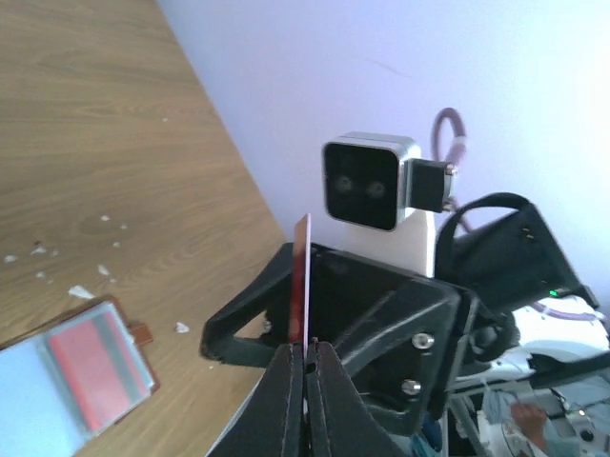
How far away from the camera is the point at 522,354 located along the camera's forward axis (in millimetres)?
430

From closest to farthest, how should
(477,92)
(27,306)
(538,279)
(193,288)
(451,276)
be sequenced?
(538,279)
(451,276)
(27,306)
(193,288)
(477,92)

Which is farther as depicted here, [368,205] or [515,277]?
[515,277]

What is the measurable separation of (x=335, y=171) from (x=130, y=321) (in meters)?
0.302

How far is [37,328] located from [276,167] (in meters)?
0.505

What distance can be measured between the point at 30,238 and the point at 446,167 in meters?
0.351

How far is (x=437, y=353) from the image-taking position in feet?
0.509

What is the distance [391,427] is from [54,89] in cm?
47.7

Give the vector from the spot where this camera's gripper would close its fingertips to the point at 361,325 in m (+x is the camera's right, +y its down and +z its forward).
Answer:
(0.021, 0.000, 0.044)

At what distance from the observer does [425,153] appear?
2.111ft

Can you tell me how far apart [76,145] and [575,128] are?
0.687m

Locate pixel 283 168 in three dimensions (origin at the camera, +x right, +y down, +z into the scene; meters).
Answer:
(-0.039, -0.124, 0.732)

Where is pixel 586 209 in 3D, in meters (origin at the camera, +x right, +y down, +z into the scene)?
(0.454, -0.036, 0.593)

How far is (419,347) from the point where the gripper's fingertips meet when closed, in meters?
0.076

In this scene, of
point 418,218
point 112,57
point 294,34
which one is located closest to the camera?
point 418,218

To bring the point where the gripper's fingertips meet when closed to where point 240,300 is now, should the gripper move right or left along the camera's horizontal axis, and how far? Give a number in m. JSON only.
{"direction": "left", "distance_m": 0.027}

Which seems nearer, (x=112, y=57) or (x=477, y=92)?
(x=112, y=57)

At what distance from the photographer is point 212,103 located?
0.702 m

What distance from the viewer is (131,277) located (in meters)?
0.403

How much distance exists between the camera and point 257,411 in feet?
0.200

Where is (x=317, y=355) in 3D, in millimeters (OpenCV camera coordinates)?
(3, 28, 84)

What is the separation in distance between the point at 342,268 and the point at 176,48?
2.152ft

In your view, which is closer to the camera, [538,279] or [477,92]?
[538,279]

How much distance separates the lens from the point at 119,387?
0.327 m

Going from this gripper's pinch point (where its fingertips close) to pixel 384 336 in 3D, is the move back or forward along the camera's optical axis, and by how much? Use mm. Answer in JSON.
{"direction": "forward", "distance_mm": 40}

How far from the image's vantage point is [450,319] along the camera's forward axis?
0.507 ft

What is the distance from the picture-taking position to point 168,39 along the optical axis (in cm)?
66.5
